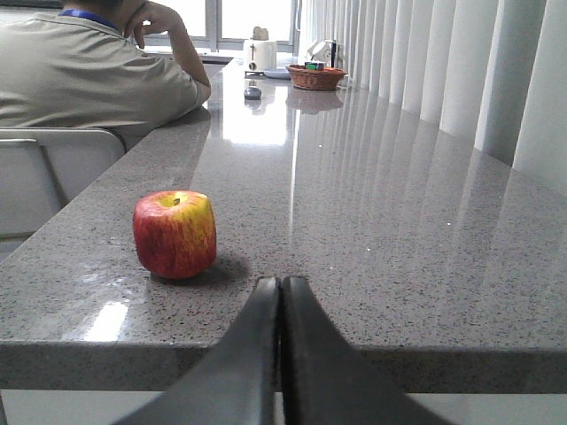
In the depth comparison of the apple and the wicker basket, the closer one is the apple.
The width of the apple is 6cm.
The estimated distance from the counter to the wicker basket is 132cm.
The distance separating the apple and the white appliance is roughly 199cm.
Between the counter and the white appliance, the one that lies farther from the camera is the white appliance.
